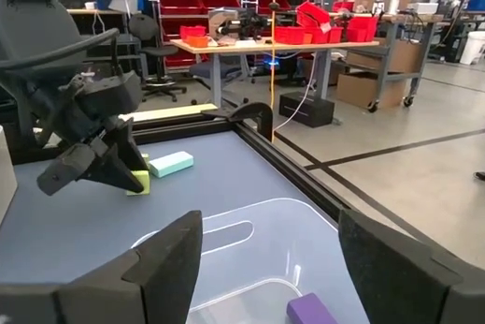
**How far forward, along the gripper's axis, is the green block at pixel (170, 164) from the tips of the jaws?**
~0.314 metres

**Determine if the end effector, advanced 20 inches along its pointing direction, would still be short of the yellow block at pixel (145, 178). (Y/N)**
N

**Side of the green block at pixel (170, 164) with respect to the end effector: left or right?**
left

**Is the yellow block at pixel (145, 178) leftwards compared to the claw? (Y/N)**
Y

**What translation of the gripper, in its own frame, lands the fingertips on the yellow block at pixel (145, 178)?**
0.135 metres to the left, 0.092 metres down, 0.268 metres forward

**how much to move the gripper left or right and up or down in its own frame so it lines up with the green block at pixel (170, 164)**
0.111 metres to the left, 0.089 metres down

